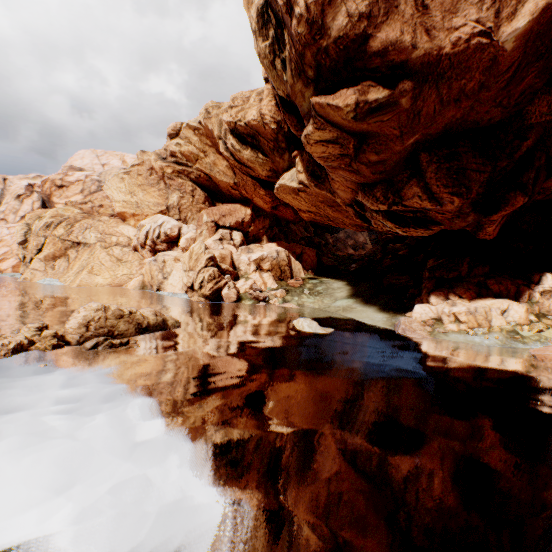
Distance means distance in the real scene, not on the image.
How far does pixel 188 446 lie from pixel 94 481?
9.74 ft

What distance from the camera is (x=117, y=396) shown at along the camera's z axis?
1550 centimetres

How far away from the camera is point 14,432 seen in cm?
1228

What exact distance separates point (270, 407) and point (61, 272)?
2402 inches

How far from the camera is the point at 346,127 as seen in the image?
81.2 feet

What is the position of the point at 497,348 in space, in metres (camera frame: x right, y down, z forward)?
(19.08, 6.19, 27.73)

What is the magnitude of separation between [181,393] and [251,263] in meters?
36.6

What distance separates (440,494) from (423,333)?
74.8ft

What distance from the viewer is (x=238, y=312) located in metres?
38.5

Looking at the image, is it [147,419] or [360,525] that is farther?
[147,419]

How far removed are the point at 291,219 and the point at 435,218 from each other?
31.2 meters

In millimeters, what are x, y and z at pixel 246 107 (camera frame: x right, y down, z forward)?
(-4193, -23867, 44026)

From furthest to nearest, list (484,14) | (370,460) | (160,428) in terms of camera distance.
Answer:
(484,14) → (160,428) → (370,460)

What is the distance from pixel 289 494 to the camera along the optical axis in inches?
386

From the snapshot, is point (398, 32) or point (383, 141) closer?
point (398, 32)

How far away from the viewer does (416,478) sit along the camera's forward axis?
10.8 meters

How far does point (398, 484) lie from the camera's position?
10432mm

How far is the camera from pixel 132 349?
2264 cm

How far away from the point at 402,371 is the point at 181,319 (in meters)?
21.6

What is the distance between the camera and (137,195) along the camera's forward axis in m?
68.1

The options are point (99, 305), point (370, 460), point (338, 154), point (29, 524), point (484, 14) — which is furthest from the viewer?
point (338, 154)

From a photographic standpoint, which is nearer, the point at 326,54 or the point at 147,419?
the point at 147,419

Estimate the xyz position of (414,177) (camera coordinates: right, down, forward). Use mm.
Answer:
(13192, -9436, 29884)
